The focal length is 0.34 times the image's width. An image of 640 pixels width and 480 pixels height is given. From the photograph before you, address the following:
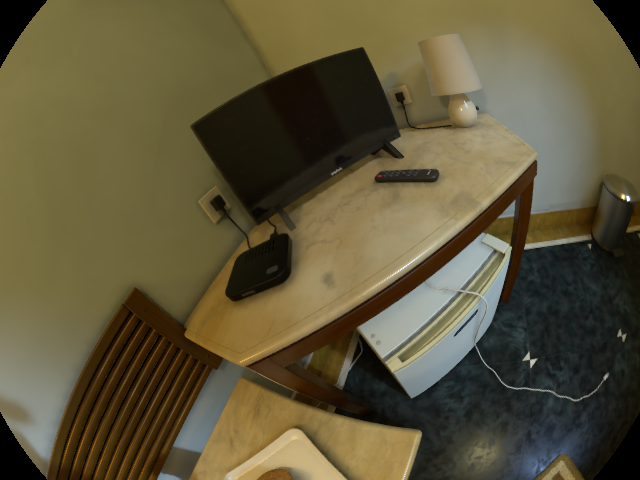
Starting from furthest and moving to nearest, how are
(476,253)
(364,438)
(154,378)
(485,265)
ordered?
(476,253) → (485,265) → (154,378) → (364,438)

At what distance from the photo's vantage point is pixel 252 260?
48.7 cm

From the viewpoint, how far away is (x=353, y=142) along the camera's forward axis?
0.59 metres

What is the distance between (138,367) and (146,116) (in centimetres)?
64.0

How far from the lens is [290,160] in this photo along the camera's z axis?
0.55 meters

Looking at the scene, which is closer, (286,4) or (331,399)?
(331,399)

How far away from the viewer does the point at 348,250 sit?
40.3cm

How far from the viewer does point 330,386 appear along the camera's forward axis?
0.47 meters

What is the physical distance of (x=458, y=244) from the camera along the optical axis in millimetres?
334

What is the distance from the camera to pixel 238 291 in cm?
41.8

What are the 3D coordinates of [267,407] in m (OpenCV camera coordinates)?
(-0.125, 0.400, 0.406)

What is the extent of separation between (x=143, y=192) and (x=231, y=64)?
25.64 inches

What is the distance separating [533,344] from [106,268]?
1410 millimetres

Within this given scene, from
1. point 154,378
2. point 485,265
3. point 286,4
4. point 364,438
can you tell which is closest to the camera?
point 364,438

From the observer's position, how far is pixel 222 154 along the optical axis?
47.5 cm

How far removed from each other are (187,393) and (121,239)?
42.5cm

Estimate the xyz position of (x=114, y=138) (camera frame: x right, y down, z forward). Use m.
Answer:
(-0.509, -0.251, 0.328)

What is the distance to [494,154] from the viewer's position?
406mm

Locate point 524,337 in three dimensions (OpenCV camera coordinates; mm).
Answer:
(851, 406, 560)

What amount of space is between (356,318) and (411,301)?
0.25 metres

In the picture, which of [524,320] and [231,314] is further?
[524,320]

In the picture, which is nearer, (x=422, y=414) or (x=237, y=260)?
(x=237, y=260)

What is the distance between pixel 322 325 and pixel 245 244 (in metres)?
0.41
